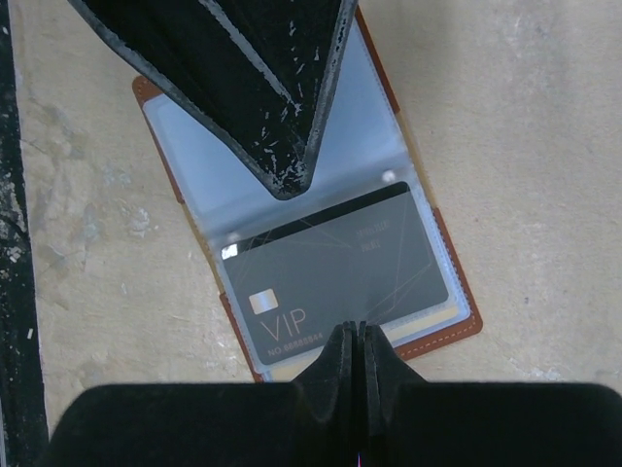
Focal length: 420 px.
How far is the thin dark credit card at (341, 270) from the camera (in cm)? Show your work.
True size ≈ 8.5 cm
Endpoints: (241, 308), (428, 239)
Size in pixels = √((428 − 241)² + (308 − 239)²) = 199 px
Depth = focal length × true size / size in pixels = 420 × 8.5 / 199 = 17.9 cm
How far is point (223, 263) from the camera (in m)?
0.182
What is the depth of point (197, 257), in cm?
19.1
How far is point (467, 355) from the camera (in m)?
0.189
